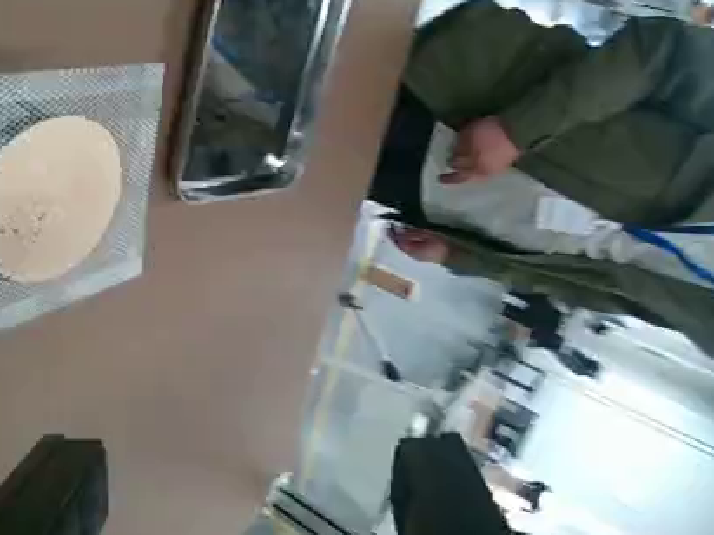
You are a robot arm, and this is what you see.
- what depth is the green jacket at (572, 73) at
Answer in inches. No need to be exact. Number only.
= 36
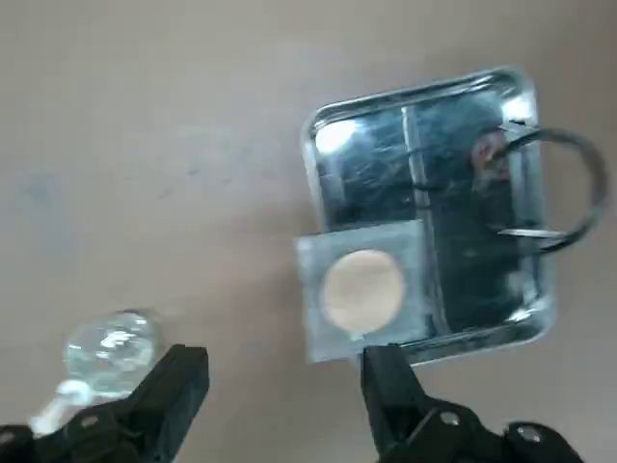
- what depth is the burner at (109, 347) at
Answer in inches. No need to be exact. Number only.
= 15
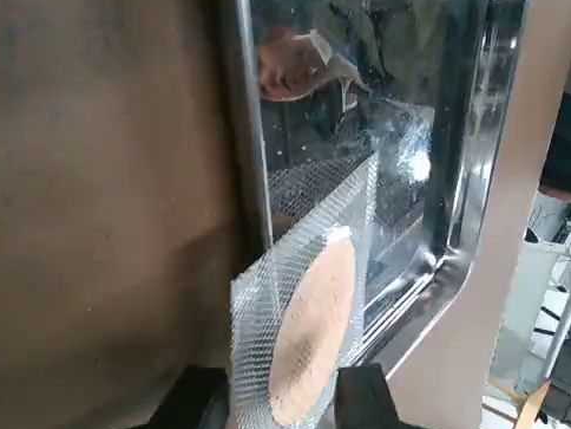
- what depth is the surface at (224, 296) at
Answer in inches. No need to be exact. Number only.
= 7
